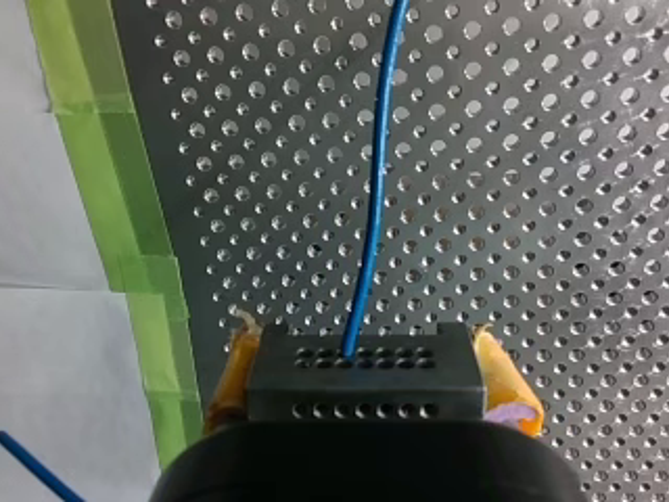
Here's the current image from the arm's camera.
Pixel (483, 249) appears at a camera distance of 377mm.
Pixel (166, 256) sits 412mm from the camera.
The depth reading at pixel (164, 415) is 468mm.
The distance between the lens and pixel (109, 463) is 503mm.
